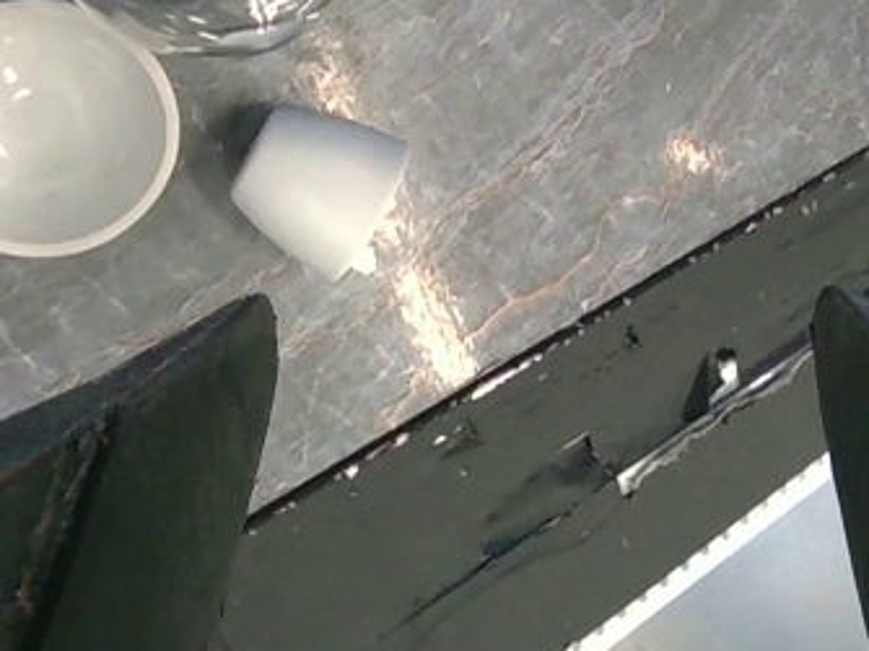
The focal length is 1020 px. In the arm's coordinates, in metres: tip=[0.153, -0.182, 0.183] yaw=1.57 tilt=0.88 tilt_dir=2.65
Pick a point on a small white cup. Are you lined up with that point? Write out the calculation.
Small white cup: pixel (317, 180)
Where the gripper would land if lowered straight down: (285, 196)
Offset right in the image ≈ 0.009 m
Offset up in the image ≈ 0.004 m
Image right, in the arm's axes = (cos(yaw), sin(yaw)) = (cos(1.57), sin(1.57)) = (0.001, 1.000)
Image up, in the arm's axes = (-sin(yaw), cos(yaw)) = (-1.000, 0.001)
Move = offset right · image right + offset up · image up = 0.009 · (0.001, 1.000) + 0.004 · (-1.000, 0.001) = (-0.004, 0.009) m
Target = tip + move = (0.153, -0.182) + (-0.004, 0.009) = (0.149, -0.173) m
Distance to move = √((-0.004)² + 0.009²) = 0.010 m
Lined up (within 0.02 m)? 0.010 < 0.02, so yes
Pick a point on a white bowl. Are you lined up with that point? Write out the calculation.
White bowl: pixel (29, 123)
Where the gripper would land if lowered straight down: (285, 196)
Offset right in the image ≈ -0.059 m
Offset up in the image ≈ 0.022 m
Image right, in the arm's axes = (cos(yaw), sin(yaw)) = (cos(1.57), sin(1.57)) = (0.001, 1.000)
Image up, in the arm's axes = (-sin(yaw), cos(yaw)) = (-1.000, 0.001)
Move = offset right · image right + offset up · image up = -0.059 · (0.001, 1.000) + 0.022 · (-1.000, 0.001) = (-0.022, -0.059) m
Target = tip + move = (0.153, -0.182) + (-0.022, -0.059) = (0.131, -0.241) m
Distance to move = √((-0.022)² + (-0.059)²) = 0.063 m
Lined up (within 0.02 m)? 0.063 ≥ 0.02, so no
